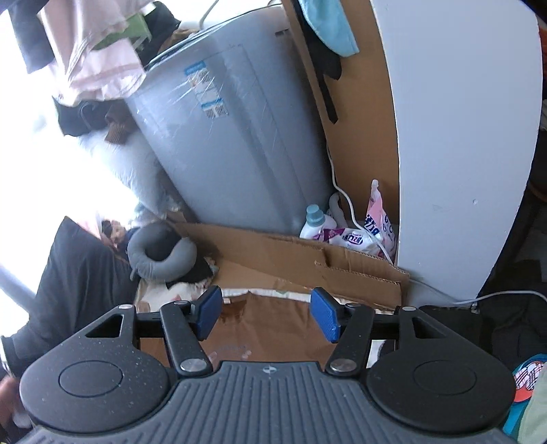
**Estimate the distance from the camera to pixel (194, 251). Tell me briefly.**
Pixel (194, 251) sits 100.5 cm from the camera.

**How far does the camera sit from pixel (435, 198)? Tell me briefly.**
The camera is separated from pixel (435, 198) by 37.0 cm.

**Find the real distance, not the image one, between pixel (344, 277) and pixel (215, 60). Tell me briefly.**
Pixel (344, 277) and pixel (215, 60) sit about 59.7 cm from each other.

**How far is pixel (302, 177) from me, looking through this camera? Use a full sentence.**
From the viewpoint of this photo, pixel (302, 177) is 76.6 cm away.

**please estimate depth for pixel (344, 277)
Tell me briefly.**
Pixel (344, 277) has a depth from the camera of 61.6 cm.

**How far are pixel (302, 177) and pixel (458, 137) from each other? Tell me briefly.**
Straight-line distance, pixel (302, 177) to pixel (458, 137): 52.4 cm.

